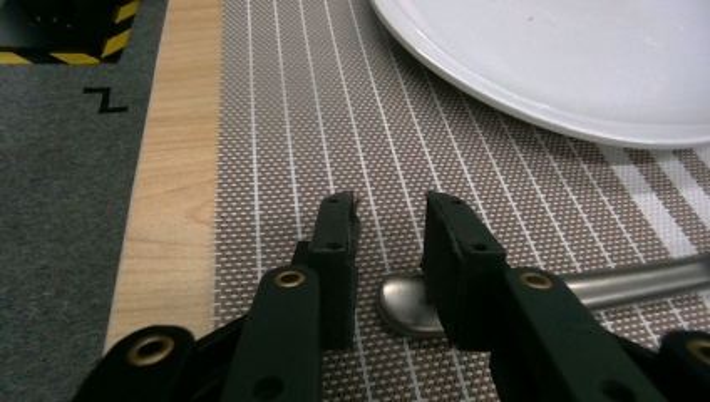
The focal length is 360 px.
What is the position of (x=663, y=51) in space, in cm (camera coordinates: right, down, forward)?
(16.1, -7.9, 18.9)

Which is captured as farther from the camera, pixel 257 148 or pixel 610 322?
pixel 257 148

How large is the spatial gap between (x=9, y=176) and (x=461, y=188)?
3.542 ft

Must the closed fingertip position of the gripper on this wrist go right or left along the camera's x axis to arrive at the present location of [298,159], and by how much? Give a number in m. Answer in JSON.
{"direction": "left", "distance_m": 0.030}

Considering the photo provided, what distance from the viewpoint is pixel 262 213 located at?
0.390 ft

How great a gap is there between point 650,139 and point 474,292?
10.9 centimetres

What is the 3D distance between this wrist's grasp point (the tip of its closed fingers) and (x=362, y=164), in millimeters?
30

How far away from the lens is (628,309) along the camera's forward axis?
0.110m

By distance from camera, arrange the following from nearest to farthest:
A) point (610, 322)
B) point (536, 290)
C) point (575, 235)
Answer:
point (536, 290) < point (610, 322) < point (575, 235)

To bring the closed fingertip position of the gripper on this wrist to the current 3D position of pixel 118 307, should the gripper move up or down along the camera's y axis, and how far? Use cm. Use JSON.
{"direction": "down", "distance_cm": 2.1}

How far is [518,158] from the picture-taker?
144mm

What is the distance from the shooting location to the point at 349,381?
3.76 inches

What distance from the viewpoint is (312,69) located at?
0.159 meters

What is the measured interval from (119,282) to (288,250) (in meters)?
0.048

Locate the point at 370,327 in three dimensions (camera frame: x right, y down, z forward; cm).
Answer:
(0.4, 3.6, 10.3)

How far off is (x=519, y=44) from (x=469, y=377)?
0.157m

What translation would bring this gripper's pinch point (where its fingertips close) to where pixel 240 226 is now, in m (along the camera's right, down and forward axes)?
(-0.046, 0.000, 0.002)

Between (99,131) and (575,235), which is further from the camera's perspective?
(99,131)

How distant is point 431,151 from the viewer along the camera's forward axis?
0.141 meters

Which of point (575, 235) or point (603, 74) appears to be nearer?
point (575, 235)

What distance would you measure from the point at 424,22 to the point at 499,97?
0.215 feet

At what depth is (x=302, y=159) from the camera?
132 millimetres

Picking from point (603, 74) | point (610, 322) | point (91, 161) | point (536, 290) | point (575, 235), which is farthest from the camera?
point (91, 161)

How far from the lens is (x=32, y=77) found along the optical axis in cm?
98.6

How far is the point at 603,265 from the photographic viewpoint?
0.123m

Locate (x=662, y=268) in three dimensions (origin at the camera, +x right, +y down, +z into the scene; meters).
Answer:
(0.101, 0.022, 0.119)

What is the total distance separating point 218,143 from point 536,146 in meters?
0.126
